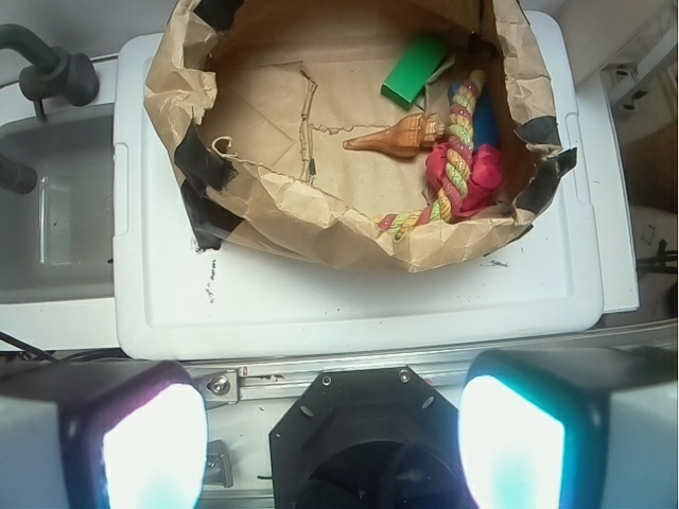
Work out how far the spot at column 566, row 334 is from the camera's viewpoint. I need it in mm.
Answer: 288 mm
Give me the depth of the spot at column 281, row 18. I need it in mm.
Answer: 285 mm
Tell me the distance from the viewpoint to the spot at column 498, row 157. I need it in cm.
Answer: 24.9 cm
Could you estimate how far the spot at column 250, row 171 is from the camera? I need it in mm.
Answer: 182 mm
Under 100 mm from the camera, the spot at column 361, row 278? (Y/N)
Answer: N
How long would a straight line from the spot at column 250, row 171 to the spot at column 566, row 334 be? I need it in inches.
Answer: 11.4 in
